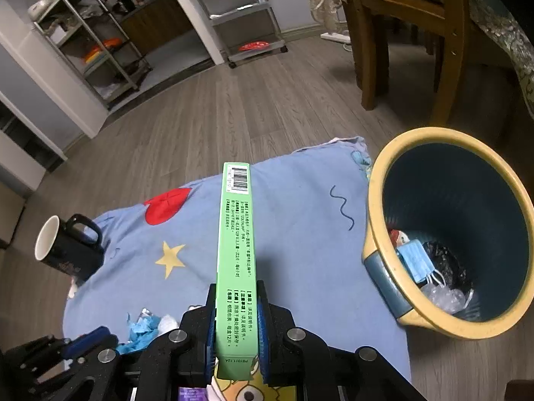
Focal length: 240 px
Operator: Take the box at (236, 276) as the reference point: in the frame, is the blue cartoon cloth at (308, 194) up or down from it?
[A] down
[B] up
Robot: B
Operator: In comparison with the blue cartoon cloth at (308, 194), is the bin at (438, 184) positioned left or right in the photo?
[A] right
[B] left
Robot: A
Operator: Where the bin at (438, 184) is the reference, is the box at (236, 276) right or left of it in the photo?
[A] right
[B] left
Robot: B
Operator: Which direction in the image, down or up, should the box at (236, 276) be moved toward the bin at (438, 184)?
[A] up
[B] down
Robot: A
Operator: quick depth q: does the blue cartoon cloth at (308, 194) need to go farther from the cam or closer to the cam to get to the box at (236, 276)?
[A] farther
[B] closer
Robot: B
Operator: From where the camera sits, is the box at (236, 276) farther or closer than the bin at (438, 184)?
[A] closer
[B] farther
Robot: A
